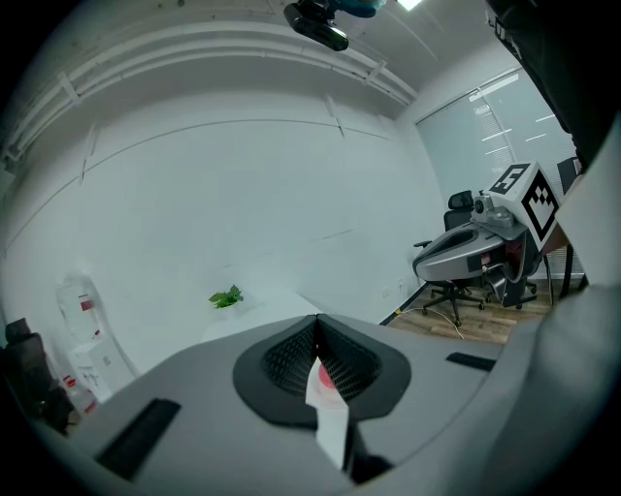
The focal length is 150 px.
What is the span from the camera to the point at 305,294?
1.027 meters

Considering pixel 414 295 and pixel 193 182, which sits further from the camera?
pixel 414 295

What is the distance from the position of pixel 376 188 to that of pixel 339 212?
59.6 centimetres

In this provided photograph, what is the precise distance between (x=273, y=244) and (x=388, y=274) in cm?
117.3

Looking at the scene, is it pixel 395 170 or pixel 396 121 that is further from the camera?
pixel 396 121

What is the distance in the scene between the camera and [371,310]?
1285mm

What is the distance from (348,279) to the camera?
118.8 cm

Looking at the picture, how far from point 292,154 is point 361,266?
43.38 inches

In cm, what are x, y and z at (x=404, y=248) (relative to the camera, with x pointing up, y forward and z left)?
(-1.5, 152.7, -105.4)

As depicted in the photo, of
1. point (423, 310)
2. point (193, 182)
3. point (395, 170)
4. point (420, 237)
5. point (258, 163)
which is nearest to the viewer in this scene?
point (193, 182)

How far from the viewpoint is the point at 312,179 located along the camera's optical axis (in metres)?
1.094

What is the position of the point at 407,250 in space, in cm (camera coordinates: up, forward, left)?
(-3.8, 155.1, -111.2)

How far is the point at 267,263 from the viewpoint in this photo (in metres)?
0.933

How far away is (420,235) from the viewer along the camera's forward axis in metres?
1.706

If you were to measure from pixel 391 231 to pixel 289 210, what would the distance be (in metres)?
1.091

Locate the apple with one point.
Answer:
(325,379)

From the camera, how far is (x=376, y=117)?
1563 millimetres

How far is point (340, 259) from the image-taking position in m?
1.158
